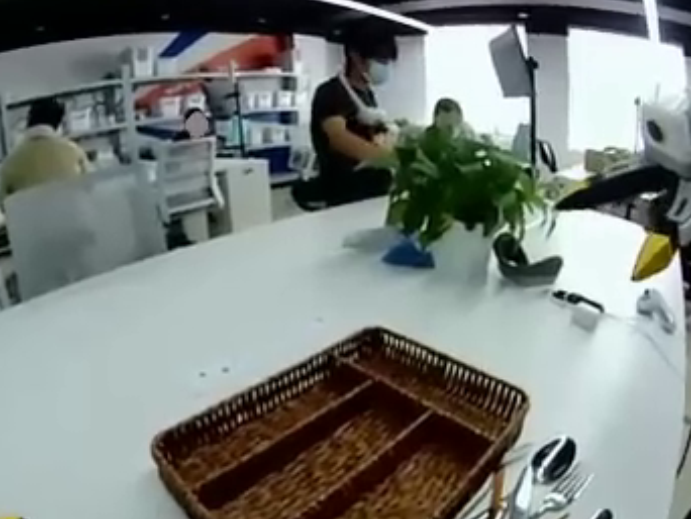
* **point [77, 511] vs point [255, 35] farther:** point [255, 35]
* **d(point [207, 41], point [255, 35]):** 70 cm
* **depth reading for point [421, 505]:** 35 cm
